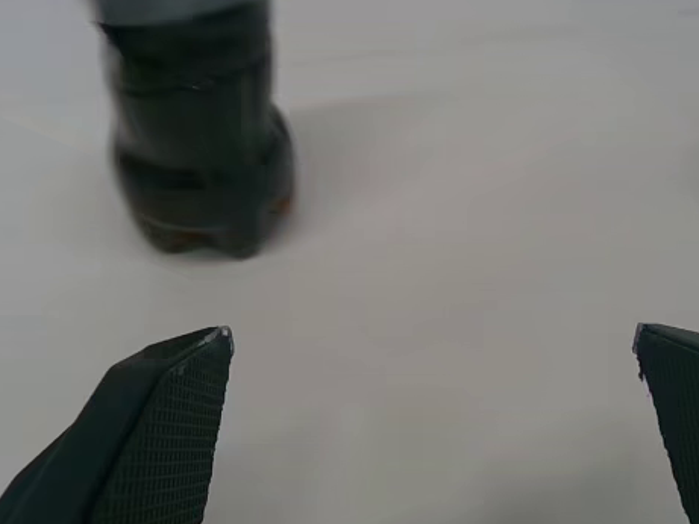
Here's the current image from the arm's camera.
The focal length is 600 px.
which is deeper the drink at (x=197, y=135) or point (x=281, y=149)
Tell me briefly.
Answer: Of the drink at (x=197, y=135) and point (x=281, y=149), the camera is farther from point (x=281, y=149).
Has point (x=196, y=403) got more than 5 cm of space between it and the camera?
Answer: yes
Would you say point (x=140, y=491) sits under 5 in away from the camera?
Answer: yes
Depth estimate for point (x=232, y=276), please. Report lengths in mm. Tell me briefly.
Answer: Looking through the camera, point (x=232, y=276) is about 204 mm away.
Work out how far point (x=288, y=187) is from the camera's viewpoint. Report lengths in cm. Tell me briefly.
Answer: Point (x=288, y=187) sits 20.5 cm from the camera.
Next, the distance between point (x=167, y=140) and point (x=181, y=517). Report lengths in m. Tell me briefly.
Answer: The distance of point (x=167, y=140) from point (x=181, y=517) is about 0.118 m.
